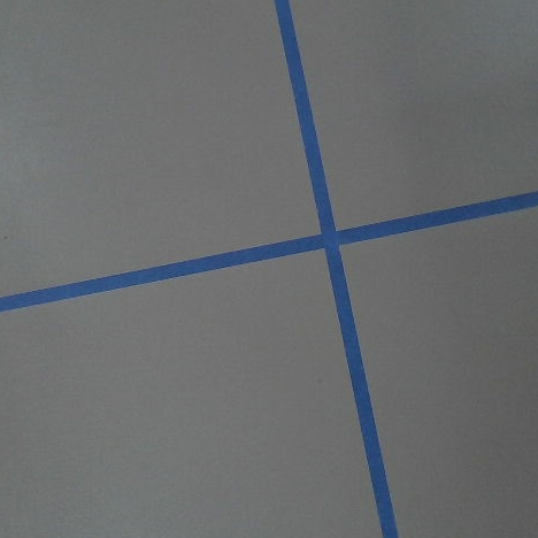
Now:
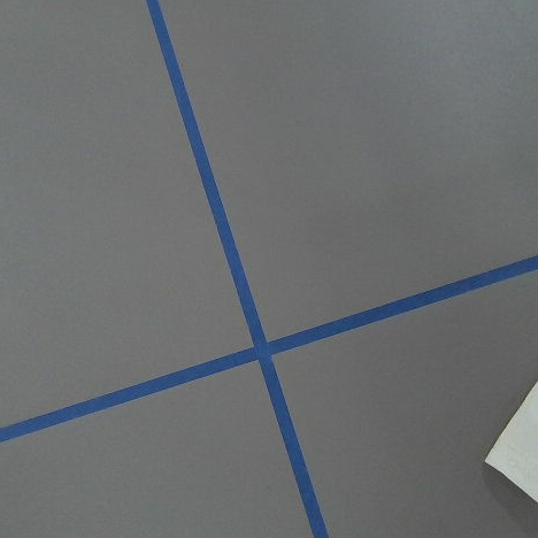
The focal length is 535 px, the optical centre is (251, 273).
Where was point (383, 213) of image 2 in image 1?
[486, 100]
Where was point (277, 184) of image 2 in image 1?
[369, 55]
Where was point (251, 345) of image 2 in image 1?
[318, 232]
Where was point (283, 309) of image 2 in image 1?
[358, 197]
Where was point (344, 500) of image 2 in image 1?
[399, 403]
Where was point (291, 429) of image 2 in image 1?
[352, 324]
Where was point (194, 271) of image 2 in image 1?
[265, 145]
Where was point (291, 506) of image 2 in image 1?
[342, 402]
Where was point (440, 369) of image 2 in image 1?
[524, 280]
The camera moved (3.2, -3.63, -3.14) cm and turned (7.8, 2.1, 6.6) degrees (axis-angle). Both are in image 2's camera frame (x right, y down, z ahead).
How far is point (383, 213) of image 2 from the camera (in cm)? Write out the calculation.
Match in image 1: (486, 100)
Lens distortion: small
With the camera's turn undone = (486, 100) rotated by (-7.8, -2.1, -6.6) degrees = (439, 156)
Disparity in y = 156 - 213 = -57 px
Pixels from centre = 156 - 273 = -117 px
Depth = (focal length * move down - pixels from centre * move ahead) / disparity = (535 * (-3.63) - (-117) * (-3.14)) / (-57) = (-1942.05 - 367.38) / (-57) = -2309.43 / (-57) = 40.5 cm
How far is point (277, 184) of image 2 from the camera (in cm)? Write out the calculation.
Match in image 1: (369, 55)
Lens distortion: small
With the camera's turn undone = (369, 55) rotated by (-7.8, -2.1, -6.6) degrees = (323, 127)
Disparity in y = 127 - 184 = -57 px
Pixels from centre = 127 - 273 = -146 px
Depth = (focal length * move down - pixels from centre * move ahead) / disparity = (535 * (-3.63) - (-146) * (-3.14)) / (-57) = (-1942.05 - 458.44) / (-57) = -2400.49 / (-57) = 42.1 cm
